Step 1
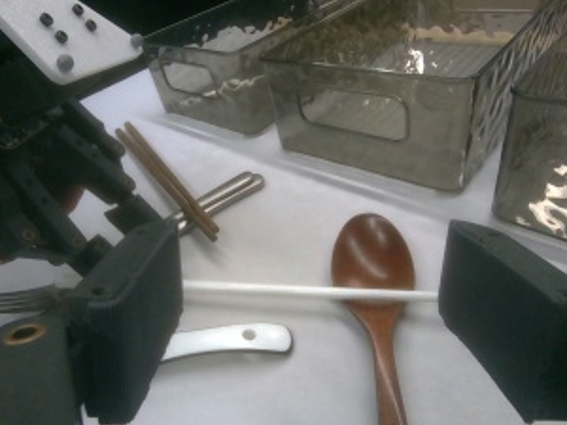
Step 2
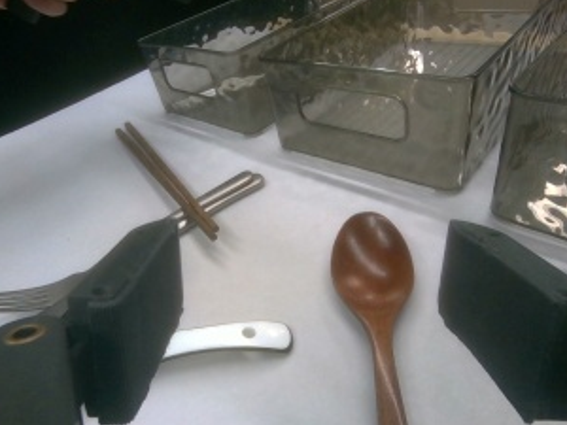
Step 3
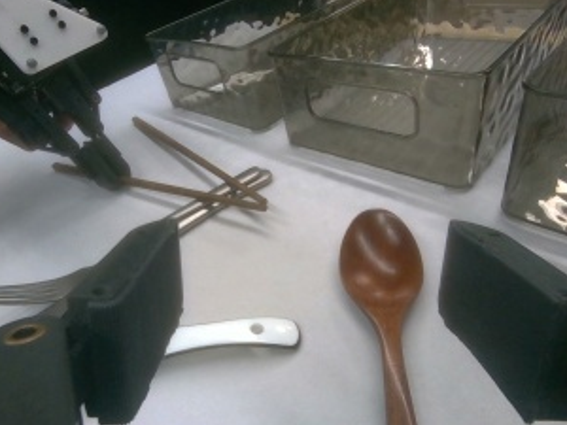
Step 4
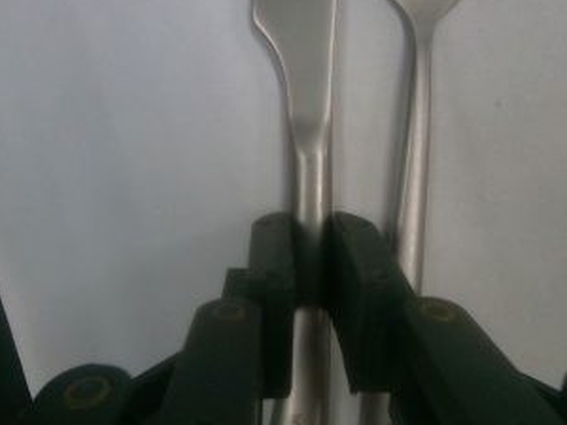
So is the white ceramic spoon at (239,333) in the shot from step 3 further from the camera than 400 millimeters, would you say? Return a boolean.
False
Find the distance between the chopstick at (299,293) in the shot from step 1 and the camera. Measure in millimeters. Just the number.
217
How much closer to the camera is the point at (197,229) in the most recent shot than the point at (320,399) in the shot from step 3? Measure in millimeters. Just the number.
64
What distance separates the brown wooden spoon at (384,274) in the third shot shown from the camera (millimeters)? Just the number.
201
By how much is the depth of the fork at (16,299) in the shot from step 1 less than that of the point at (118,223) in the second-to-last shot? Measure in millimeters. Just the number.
60
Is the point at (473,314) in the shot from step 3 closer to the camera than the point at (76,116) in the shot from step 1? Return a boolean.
True
